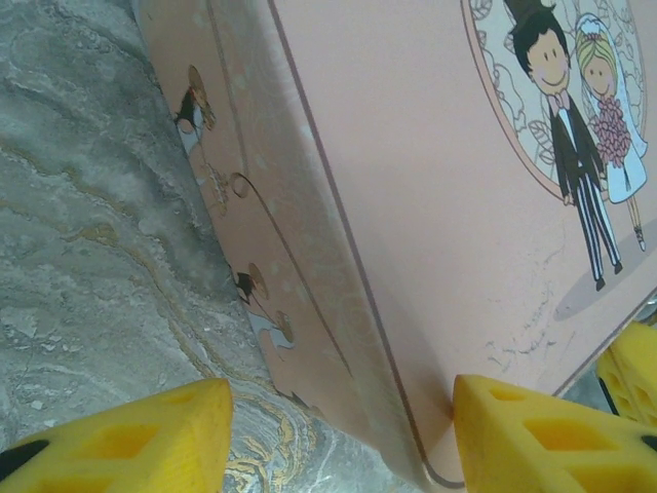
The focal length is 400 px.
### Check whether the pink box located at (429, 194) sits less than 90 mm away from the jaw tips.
Yep

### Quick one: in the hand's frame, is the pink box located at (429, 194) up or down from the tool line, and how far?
Up 41 mm

